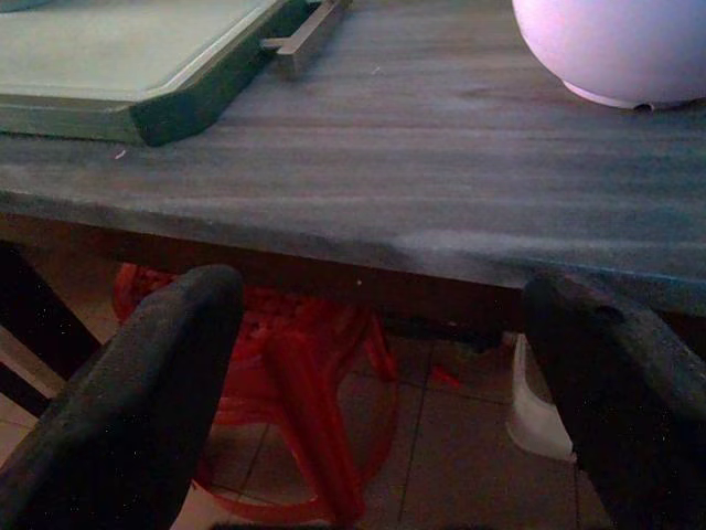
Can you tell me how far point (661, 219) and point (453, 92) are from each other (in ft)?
0.393

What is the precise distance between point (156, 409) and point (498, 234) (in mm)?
126

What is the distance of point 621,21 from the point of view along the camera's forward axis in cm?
16.7

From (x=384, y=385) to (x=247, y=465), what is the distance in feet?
0.934

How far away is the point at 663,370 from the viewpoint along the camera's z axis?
0.064 meters

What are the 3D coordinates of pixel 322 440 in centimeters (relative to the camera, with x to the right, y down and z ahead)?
(-4.2, 20.9, 53.4)

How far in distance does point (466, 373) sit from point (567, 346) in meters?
0.834

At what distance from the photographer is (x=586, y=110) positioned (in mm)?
209

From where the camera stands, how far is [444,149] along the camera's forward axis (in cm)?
19.7

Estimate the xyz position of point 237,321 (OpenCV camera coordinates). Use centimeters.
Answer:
(-2.6, 1.3, 9.8)

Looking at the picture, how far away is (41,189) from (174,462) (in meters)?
0.188

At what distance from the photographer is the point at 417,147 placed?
199 mm

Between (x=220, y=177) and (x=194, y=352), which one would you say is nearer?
(x=194, y=352)

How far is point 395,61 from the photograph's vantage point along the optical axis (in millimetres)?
264

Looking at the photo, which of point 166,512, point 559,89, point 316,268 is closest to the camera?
point 166,512

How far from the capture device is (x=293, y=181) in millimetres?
189

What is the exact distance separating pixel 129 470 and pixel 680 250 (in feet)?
0.536

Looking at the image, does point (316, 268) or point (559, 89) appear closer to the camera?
point (316, 268)

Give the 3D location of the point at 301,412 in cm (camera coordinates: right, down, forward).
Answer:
(-6.2, 16.1, 48.8)

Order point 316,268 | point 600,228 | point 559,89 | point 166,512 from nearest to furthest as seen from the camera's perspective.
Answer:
1. point 166,512
2. point 600,228
3. point 316,268
4. point 559,89

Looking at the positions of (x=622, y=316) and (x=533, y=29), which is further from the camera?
(x=533, y=29)

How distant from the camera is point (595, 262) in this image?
145 mm

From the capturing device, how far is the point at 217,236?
18.6 centimetres
